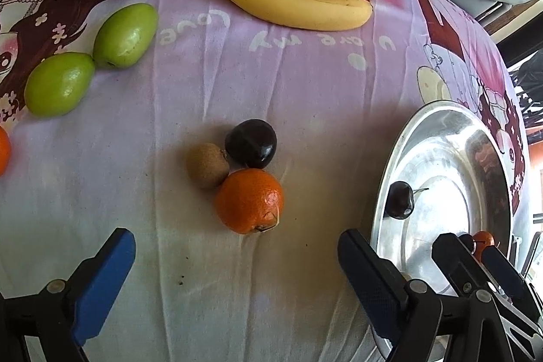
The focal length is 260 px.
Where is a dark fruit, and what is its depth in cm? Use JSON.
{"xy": [251, 141], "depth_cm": 15.2}
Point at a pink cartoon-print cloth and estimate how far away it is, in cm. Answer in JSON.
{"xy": [222, 326], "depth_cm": 14.1}
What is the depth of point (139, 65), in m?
0.17
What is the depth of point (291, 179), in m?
0.17
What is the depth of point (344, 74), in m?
0.19
